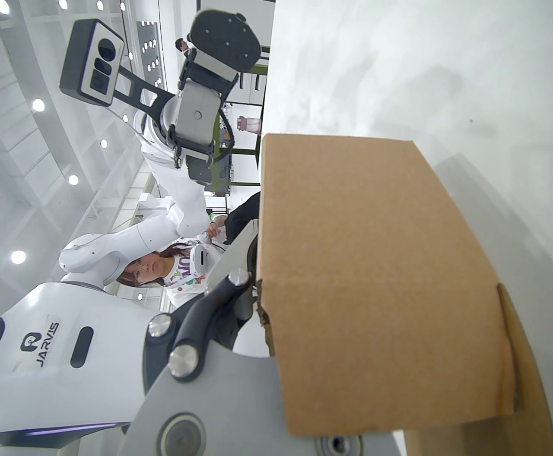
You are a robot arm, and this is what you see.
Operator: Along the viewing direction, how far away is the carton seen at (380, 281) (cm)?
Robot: 5.9
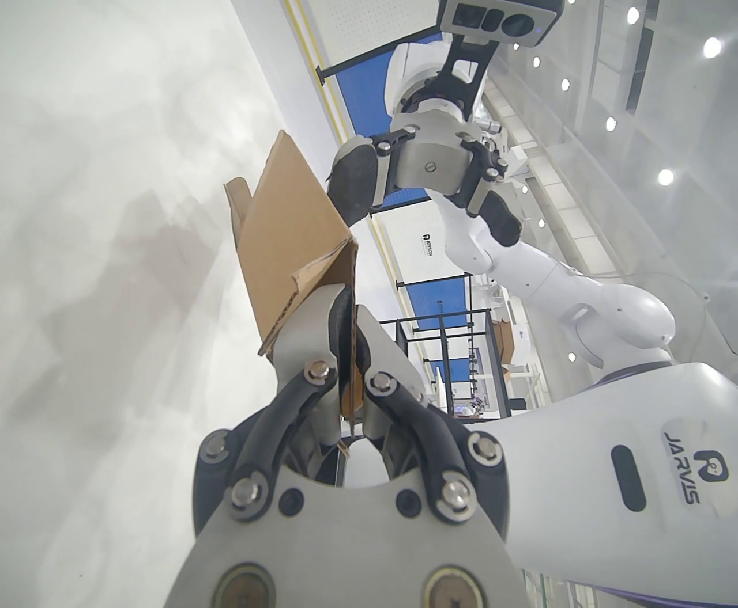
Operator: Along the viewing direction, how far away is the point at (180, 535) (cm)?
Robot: 20.2
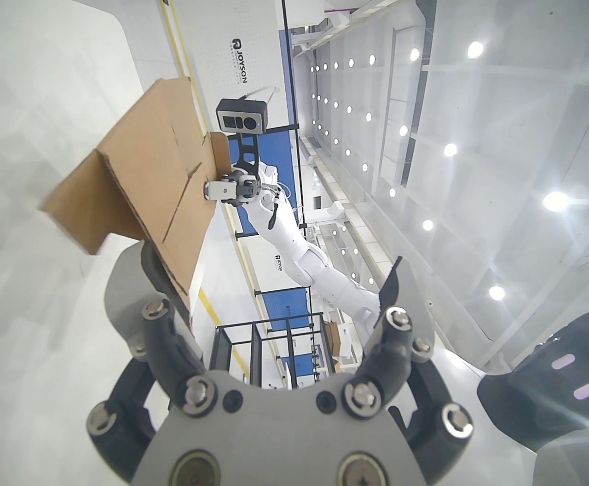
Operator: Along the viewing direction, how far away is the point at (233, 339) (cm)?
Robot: 257.3
